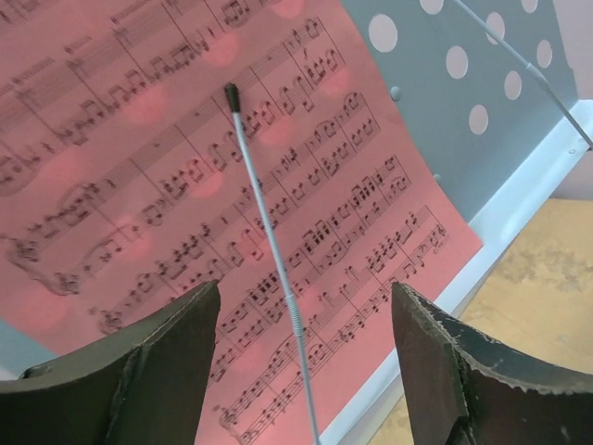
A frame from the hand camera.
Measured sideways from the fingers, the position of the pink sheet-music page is 3.6 inches to the left.
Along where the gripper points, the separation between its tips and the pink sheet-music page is 1.5 inches.
